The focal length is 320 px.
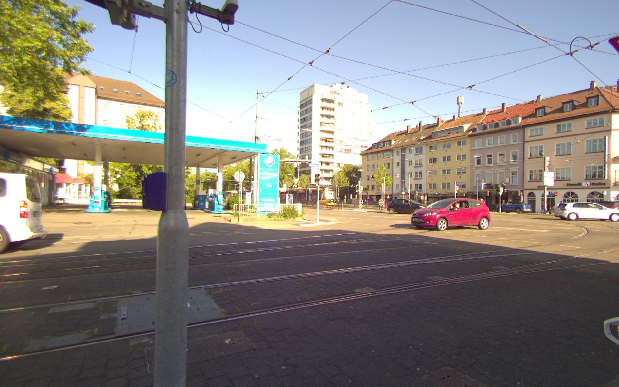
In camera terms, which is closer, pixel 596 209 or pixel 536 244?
pixel 536 244

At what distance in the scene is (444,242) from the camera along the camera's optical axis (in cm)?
974

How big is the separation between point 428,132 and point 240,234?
7152 centimetres

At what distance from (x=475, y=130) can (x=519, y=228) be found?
5384 cm

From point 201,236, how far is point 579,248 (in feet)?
37.6

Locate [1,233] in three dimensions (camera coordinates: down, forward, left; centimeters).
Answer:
(83, 741, 724)

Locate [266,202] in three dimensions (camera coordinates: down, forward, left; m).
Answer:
(0.38, 19.32, 2.77)

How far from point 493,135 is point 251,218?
56.7m

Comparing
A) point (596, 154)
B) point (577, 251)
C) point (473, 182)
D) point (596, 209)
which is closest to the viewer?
point (577, 251)

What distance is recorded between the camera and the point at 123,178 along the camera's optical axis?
1911 inches

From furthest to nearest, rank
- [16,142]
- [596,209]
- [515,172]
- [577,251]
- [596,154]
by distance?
[515,172] > [596,154] > [596,209] > [16,142] > [577,251]

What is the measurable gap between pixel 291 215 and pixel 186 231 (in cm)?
777

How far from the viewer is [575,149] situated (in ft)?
158

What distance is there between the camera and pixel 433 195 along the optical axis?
70.7 metres

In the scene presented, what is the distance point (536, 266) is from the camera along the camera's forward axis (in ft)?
21.5

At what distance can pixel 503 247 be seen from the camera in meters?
8.89

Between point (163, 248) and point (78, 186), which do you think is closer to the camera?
point (163, 248)

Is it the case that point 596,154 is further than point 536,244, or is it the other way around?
point 596,154

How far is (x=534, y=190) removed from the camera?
5310cm

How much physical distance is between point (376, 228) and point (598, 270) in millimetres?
7846

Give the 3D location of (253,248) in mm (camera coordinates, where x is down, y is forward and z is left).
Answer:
(1319, 8278, 1520)

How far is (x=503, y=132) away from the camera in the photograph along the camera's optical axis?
57662 millimetres

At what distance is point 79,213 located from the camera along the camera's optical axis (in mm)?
17977
